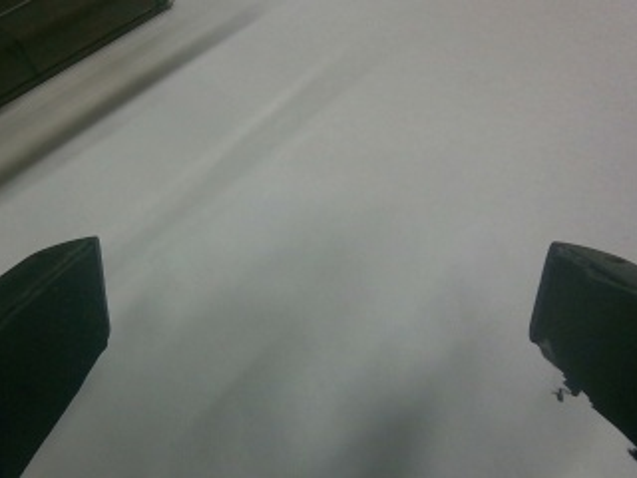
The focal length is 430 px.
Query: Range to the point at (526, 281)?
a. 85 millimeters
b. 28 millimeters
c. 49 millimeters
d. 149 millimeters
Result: d
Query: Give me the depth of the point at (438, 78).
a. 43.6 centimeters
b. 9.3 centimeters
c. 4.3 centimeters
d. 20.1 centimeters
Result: d
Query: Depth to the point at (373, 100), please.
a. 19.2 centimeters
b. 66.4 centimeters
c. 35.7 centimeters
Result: a
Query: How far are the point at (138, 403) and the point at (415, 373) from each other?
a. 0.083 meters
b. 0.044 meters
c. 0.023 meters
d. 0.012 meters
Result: a
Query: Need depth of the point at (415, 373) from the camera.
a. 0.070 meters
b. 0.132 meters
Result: b
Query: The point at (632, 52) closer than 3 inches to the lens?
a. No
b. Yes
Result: a
